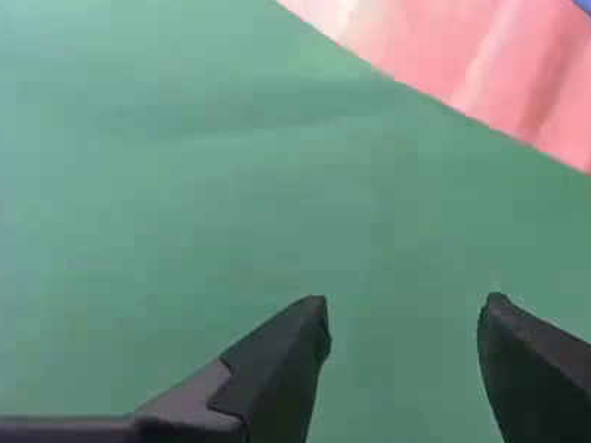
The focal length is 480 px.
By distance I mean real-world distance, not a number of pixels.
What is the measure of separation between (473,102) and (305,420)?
0.134 m

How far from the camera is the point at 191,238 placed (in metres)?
0.146

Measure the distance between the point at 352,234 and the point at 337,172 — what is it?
0.021m

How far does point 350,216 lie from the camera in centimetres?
15.8

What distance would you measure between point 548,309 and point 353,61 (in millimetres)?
116

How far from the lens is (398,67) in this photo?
0.168 m

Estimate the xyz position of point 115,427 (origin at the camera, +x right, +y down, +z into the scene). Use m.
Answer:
(-0.013, 0.015, 0.036)

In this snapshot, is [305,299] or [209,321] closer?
[305,299]

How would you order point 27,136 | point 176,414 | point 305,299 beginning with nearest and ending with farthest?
point 176,414, point 305,299, point 27,136

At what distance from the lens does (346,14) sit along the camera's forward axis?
0.544 feet

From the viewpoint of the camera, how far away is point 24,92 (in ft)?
0.465

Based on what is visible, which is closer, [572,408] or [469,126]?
[572,408]

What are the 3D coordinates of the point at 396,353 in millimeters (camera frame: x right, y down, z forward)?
(34, 44, 155)

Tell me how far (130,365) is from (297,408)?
73mm

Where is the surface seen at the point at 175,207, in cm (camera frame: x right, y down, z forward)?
(-3.5, -0.4, 14.6)

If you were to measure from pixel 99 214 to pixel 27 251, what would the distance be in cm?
2.0

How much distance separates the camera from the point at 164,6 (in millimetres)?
153

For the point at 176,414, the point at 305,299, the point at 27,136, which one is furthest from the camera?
the point at 27,136

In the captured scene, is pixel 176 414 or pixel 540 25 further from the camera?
pixel 540 25

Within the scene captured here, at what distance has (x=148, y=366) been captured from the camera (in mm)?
139

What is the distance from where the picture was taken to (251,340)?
8.0cm

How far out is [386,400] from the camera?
0.152m

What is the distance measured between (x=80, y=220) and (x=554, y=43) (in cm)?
18.5
